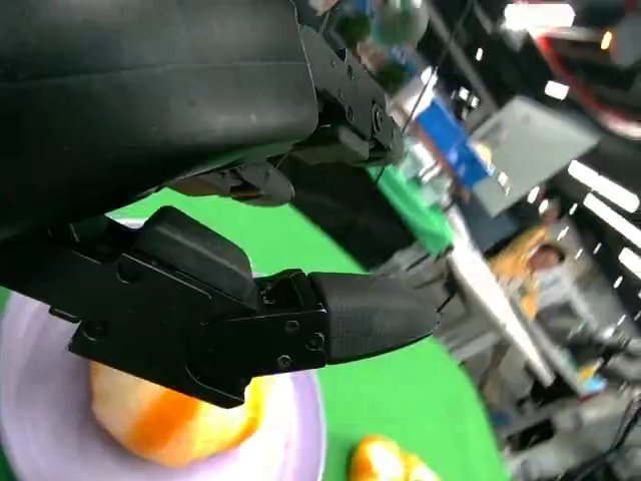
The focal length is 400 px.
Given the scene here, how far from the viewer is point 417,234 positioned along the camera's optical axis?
963 millimetres

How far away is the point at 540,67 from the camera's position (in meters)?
5.114

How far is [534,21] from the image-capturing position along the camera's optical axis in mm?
4886

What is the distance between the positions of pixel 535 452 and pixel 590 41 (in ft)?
15.686

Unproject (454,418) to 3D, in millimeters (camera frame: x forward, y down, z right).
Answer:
(518, 234, 170)

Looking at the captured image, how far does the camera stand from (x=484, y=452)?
0.526 meters

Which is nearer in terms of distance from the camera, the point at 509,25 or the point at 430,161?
the point at 430,161

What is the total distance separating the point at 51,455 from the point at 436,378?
0.495 metres

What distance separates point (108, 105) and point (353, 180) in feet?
2.802

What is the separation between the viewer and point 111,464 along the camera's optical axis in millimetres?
171

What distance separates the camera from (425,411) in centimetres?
46.1

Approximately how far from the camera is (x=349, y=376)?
1.240 feet

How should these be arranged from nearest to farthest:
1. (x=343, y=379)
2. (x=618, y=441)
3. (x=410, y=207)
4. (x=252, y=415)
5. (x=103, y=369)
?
(x=103, y=369) → (x=252, y=415) → (x=343, y=379) → (x=410, y=207) → (x=618, y=441)

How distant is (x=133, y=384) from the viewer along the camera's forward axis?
0.555 ft

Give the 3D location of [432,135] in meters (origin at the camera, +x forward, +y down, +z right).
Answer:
(0.996, -0.269, 0.268)

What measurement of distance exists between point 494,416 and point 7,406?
143.74 inches

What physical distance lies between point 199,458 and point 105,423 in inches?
1.83

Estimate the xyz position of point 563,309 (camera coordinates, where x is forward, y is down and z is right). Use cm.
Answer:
(245.1, 42.3, 148.7)

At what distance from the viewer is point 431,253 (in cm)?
99.4

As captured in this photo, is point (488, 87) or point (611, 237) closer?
point (611, 237)

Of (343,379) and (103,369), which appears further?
(343,379)

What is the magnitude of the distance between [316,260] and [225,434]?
31.1 centimetres

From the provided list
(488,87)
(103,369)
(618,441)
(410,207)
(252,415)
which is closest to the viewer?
(103,369)
